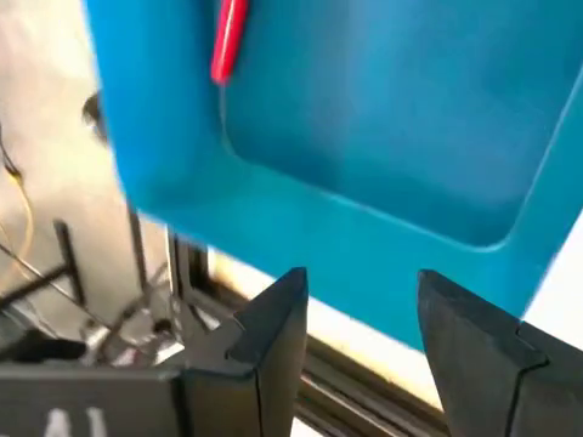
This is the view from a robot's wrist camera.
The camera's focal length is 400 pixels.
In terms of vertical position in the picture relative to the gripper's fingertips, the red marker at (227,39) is further up.
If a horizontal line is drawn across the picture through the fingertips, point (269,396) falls below it.
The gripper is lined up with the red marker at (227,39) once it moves 63 mm to the left and 75 mm up.
